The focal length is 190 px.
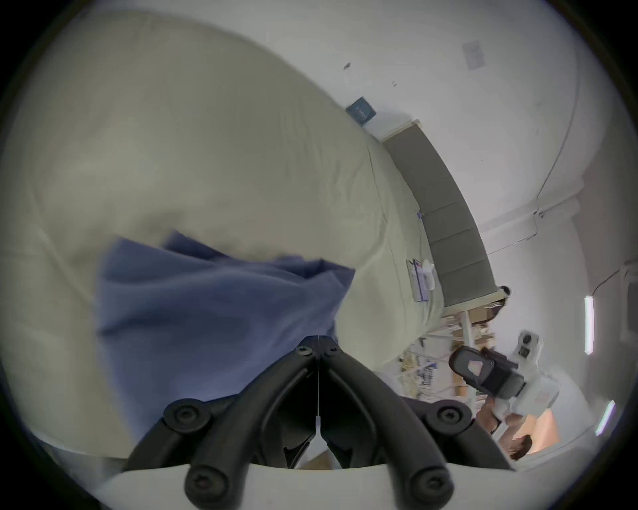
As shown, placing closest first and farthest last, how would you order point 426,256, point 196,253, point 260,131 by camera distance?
point 196,253 < point 260,131 < point 426,256

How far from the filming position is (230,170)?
239 millimetres

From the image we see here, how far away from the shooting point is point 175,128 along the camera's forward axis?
0.609 feet

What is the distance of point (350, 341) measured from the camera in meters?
0.281

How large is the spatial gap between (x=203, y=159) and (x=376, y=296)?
1.310 ft

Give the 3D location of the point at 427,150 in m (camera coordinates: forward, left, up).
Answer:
(0.944, -0.686, 0.668)

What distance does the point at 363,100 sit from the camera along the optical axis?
34.04 inches

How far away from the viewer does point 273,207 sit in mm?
275

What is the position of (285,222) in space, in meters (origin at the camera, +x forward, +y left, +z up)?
(0.280, 0.050, 0.051)

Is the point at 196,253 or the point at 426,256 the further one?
the point at 426,256

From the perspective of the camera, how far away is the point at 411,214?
2.870 ft

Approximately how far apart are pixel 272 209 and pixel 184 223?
13.1 cm

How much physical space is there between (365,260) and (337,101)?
1.016m

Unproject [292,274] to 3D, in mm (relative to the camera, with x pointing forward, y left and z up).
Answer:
(247, 36, -25)

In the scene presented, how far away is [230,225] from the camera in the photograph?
213 millimetres

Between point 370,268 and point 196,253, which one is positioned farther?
point 370,268

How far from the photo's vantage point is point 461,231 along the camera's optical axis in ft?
2.561

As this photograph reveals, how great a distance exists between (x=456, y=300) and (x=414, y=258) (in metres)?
0.370

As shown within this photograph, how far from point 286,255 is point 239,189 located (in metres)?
0.115

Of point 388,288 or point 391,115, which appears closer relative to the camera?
point 388,288

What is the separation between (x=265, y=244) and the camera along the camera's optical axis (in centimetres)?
23.9

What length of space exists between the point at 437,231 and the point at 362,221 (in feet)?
2.133

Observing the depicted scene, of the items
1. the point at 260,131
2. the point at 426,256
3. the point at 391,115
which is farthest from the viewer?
the point at 391,115
